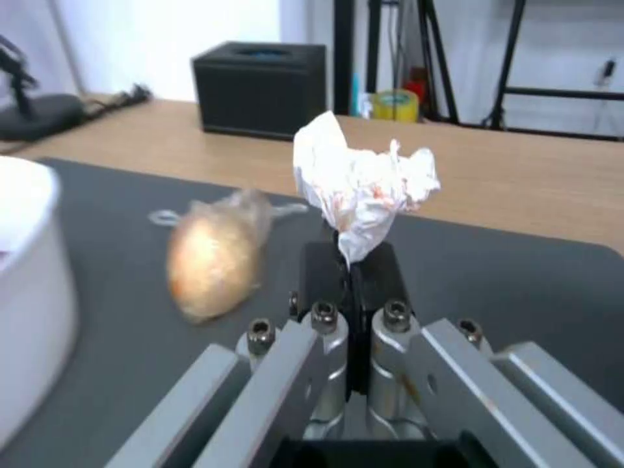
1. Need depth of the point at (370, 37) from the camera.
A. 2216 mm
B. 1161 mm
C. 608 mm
B. 1161 mm
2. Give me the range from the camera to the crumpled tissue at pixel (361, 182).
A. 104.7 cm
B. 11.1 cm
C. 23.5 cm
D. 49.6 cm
B. 11.1 cm
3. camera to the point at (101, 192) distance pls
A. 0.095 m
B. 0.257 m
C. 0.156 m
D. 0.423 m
D. 0.423 m
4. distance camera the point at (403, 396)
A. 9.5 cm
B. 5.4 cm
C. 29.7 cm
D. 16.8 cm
A. 9.5 cm
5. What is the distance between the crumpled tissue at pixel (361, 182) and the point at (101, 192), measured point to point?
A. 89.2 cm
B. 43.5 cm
B. 43.5 cm
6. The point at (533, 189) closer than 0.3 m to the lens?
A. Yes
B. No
B. No
